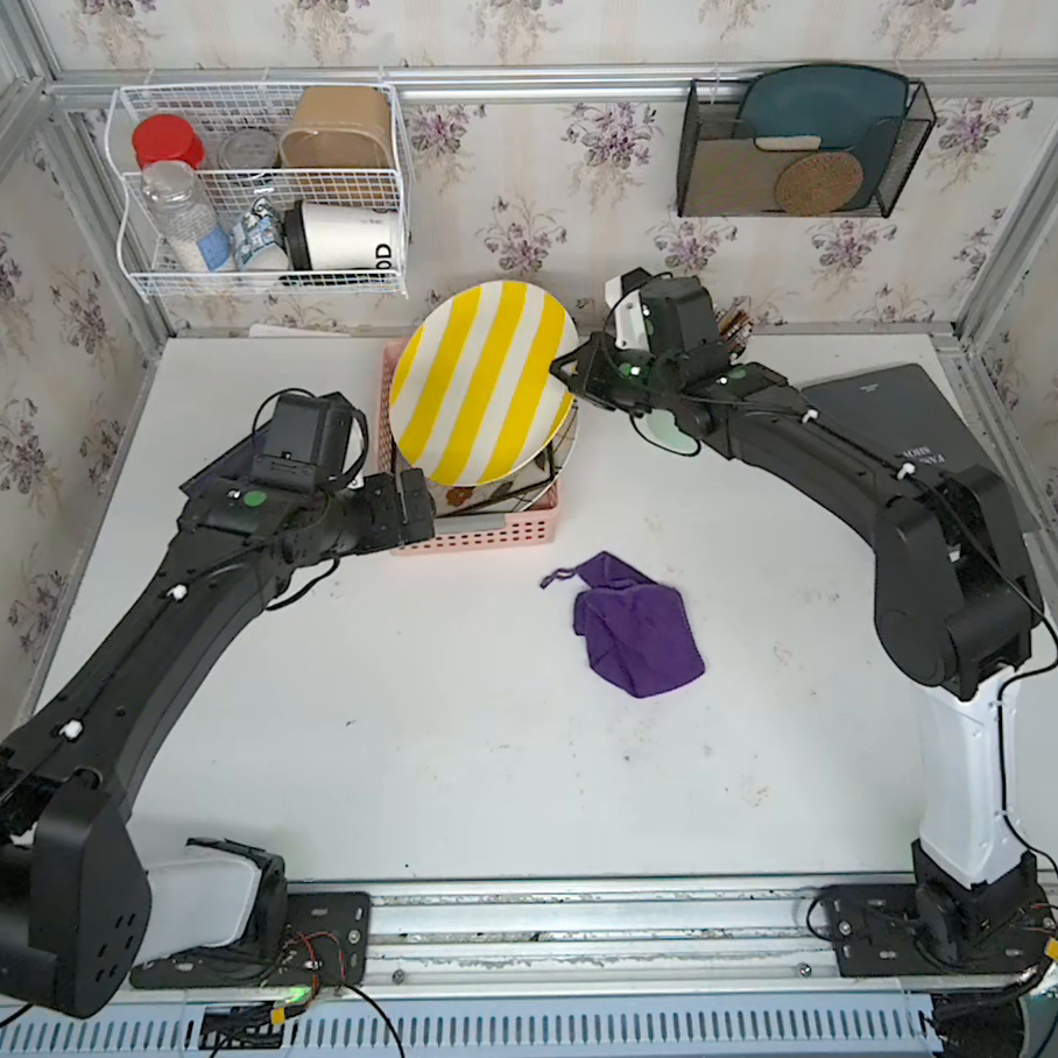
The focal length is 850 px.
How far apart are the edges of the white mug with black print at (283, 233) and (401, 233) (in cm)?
12.7
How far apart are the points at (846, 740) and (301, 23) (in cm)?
96.7
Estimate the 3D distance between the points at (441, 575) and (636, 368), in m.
0.344
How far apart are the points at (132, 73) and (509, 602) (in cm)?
73.8
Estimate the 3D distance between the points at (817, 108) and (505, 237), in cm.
42.9
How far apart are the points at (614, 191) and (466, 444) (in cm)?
40.2
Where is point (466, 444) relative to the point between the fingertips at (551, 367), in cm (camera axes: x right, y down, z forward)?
-9.6, 8.6, 2.3
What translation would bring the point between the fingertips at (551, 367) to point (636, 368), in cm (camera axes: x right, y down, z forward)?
8.1, 0.7, -11.5
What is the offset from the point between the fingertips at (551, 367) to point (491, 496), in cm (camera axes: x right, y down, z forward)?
-6.9, 14.6, 3.1
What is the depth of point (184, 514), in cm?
56.9
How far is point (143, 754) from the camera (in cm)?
45.6
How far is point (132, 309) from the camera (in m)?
1.198
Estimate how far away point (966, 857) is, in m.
0.628
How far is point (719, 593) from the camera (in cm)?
95.8
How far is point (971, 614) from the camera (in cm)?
54.9
